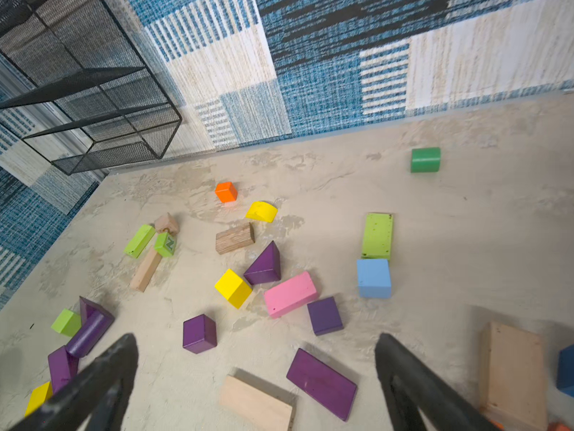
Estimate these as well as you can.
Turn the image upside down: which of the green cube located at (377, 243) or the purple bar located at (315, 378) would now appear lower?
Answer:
the green cube
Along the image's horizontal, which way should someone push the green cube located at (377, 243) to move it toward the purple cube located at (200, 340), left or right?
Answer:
left
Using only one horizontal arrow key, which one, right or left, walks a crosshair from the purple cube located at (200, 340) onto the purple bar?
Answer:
right
